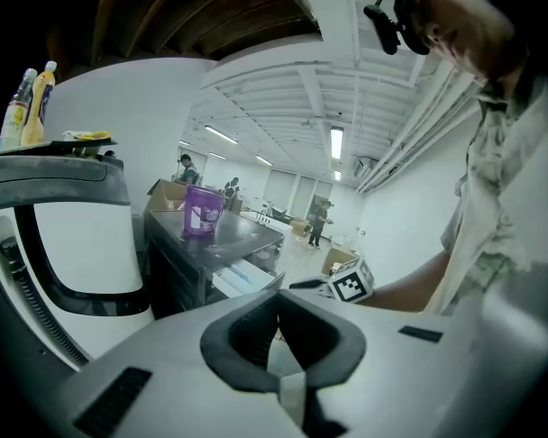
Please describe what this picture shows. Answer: The picture shows a wide-angle view over a gripper's dark jaws in a white-walled room, with a purple container on a dark surface, a person close by on the right and other people in the background.
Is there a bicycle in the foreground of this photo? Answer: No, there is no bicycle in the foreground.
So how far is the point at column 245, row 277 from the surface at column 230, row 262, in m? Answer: 0.08
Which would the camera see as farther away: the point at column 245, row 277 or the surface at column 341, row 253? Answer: surface at column 341, row 253
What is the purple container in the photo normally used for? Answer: A bucket-like container of this kind is normally used for holding or carrying things.
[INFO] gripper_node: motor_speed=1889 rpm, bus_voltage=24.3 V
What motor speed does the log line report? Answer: 1889 rpm
